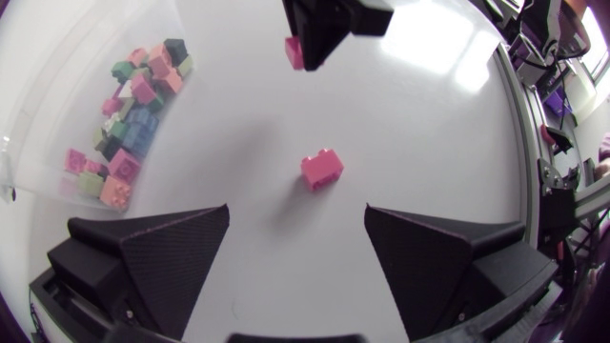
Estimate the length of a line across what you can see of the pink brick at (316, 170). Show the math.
Physical size ≈ 3.3 cm
Opposite edges: (303, 177), (339, 160)
Apparent size = √((339 - 303)² + (177 - 160)²) = 40 px
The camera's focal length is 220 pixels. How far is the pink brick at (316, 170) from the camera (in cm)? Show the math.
Depth = focal length · physical size / apparent size = 220 · 3.3 / 40 = 18.1 cm
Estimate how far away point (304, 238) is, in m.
0.183
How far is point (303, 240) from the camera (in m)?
0.182
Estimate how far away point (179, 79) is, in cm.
25.1
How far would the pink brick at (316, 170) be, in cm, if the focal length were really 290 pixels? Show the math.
Depth = focal length · physical size / apparent size = 290 · 3.3 / 40 = 23.9 cm
